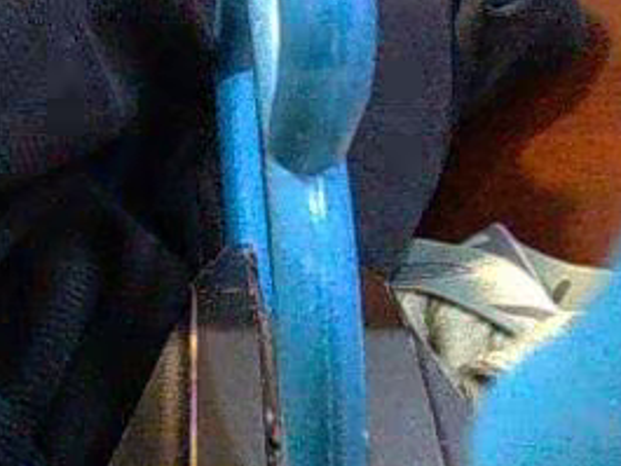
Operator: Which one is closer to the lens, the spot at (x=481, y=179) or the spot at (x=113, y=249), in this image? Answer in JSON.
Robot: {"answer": "spot at (x=113, y=249)"}
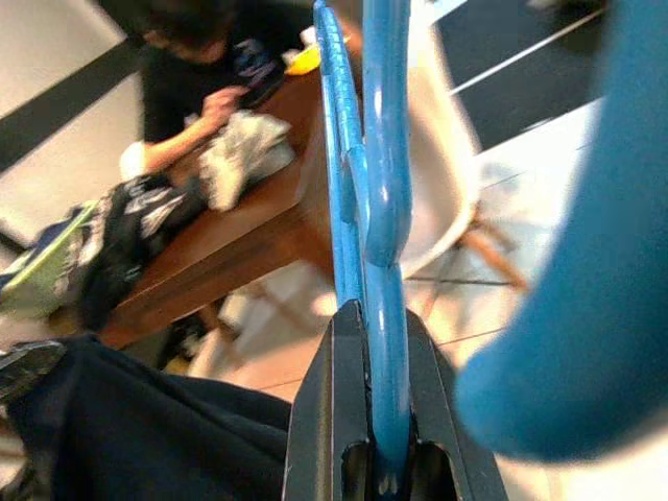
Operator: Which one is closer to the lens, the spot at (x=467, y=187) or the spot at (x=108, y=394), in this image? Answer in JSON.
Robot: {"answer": "spot at (x=108, y=394)"}
